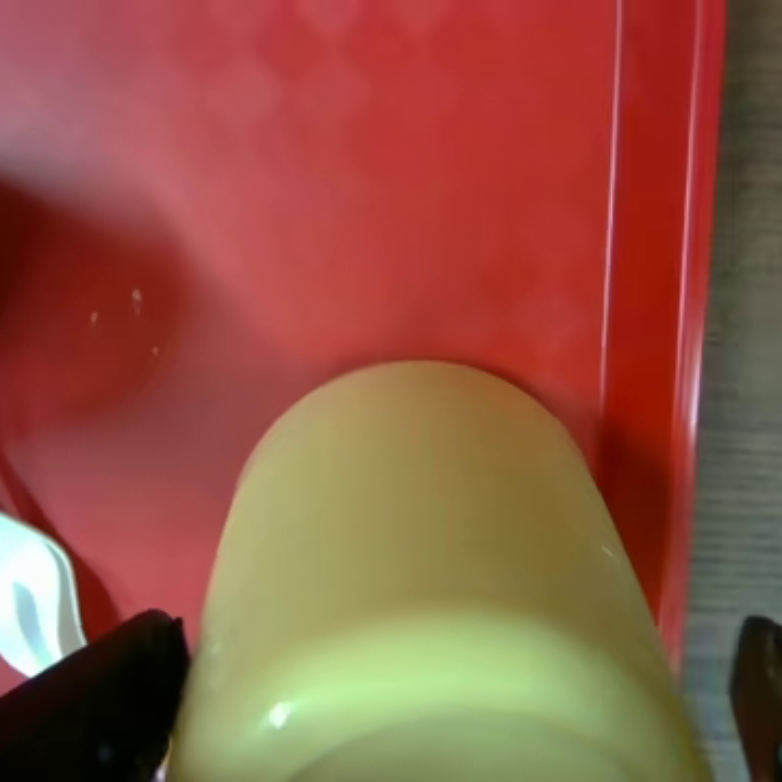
Is the red tray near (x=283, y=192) or the yellow cup nearer my end effector?
=> the yellow cup
